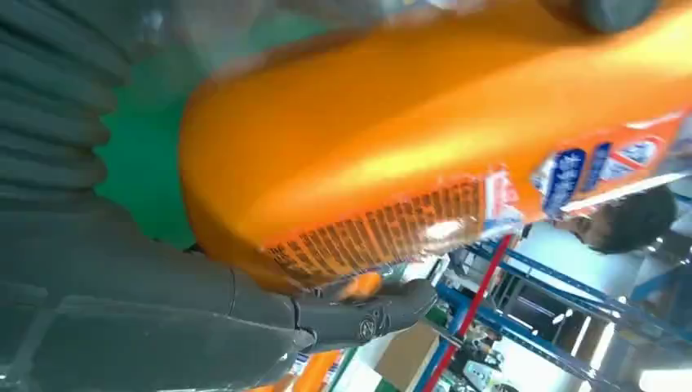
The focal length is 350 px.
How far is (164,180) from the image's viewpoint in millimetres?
260

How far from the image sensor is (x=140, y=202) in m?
0.25

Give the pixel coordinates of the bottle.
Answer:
(392, 163)

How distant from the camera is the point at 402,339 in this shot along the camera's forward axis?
1246 mm
